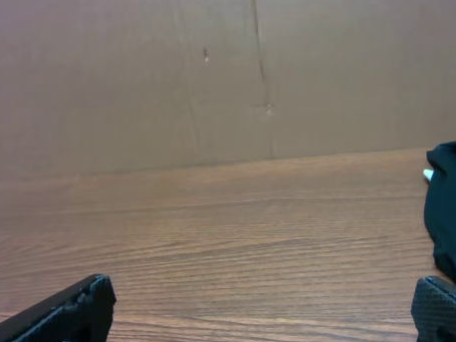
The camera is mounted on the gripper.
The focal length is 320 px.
What's the horizontal offset of the small pale tag at pixel x=428, y=175 from the tool tip in this view? No need to be exact. Answer: It's 239 mm to the right.
How far should the end effector advance along its axis to be level with the small pale tag at pixel x=428, y=175? No need to be exact. Answer: Something like 356 mm.
